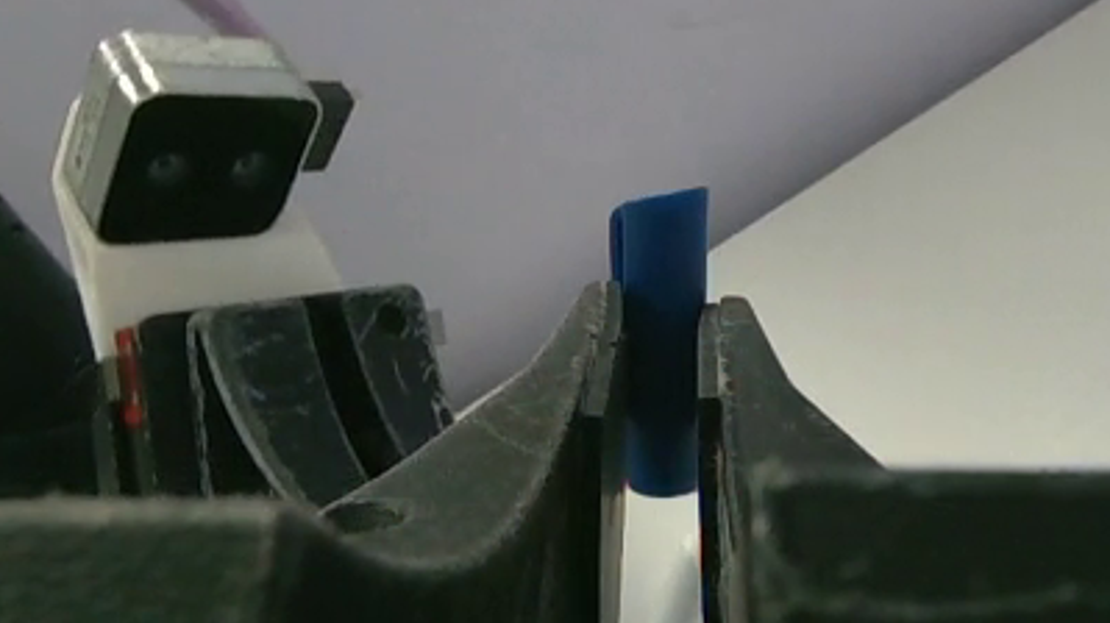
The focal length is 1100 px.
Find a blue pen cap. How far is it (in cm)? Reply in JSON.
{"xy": [657, 232], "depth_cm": 14.3}
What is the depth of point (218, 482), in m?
0.215
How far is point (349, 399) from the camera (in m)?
0.233
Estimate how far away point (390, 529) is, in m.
0.069
